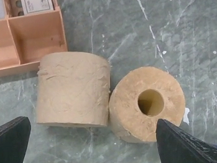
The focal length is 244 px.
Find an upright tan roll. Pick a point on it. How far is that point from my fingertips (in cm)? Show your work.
Where the fingertips would meet: pixel (104, 124), depth ~ 14.9 cm
Upright tan roll: pixel (147, 104), depth ~ 40.3 cm
Ahead = object depth - fingertip depth = 40.3 - 14.9 = 25.4 cm
Right of the fingertips ~ 7.4 cm
Down from the fingertips ~ -0.1 cm
Straight-line distance = sqrt(ahead**2 + right**2 + down**2) = sqrt(25.4**2 + 7.4**2 + (-0.1)**2) = 26.5 cm
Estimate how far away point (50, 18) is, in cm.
40.3
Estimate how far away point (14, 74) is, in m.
0.447
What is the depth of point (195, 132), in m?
0.473
